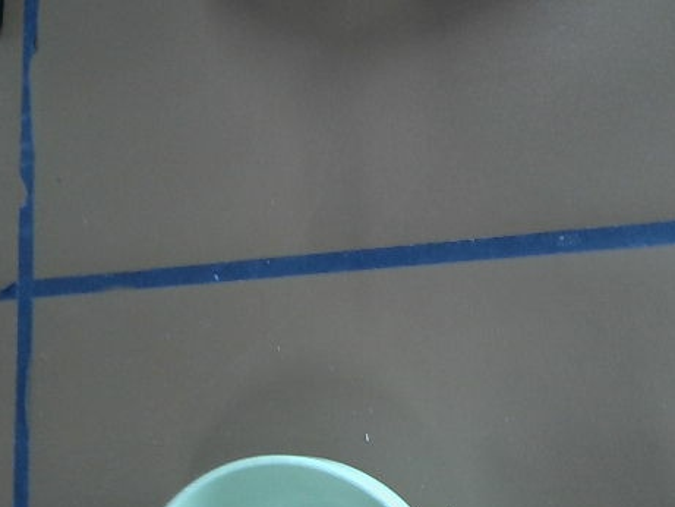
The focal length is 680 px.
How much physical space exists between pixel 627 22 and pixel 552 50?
0.033 meters

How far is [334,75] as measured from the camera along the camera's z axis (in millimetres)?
327

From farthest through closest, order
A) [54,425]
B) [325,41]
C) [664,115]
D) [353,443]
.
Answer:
1. [54,425]
2. [325,41]
3. [353,443]
4. [664,115]

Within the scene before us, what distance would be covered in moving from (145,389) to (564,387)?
202 mm

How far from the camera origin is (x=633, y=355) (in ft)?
0.896

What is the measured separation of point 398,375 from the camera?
30.5cm

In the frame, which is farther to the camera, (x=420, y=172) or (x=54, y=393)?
(x=54, y=393)

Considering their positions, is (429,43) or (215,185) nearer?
(429,43)

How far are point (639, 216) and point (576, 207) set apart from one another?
26mm

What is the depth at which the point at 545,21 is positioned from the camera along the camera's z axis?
0.295m

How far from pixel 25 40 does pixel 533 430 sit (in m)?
0.340

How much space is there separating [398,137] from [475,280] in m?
0.076

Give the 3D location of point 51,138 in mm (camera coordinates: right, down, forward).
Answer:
(-155, -63, 378)

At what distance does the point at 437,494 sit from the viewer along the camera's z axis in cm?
29.5

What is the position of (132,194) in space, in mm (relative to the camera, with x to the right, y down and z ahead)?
(-106, -31, 359)

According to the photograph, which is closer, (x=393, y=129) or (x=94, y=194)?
(x=393, y=129)

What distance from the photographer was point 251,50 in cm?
34.3

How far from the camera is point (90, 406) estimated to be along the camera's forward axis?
357mm

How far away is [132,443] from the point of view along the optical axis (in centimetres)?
34.7

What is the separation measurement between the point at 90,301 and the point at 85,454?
0.077 meters

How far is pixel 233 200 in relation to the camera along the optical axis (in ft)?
1.113

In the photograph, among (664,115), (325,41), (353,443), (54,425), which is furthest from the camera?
(54,425)

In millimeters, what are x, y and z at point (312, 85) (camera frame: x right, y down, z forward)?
(-12, -82, 330)
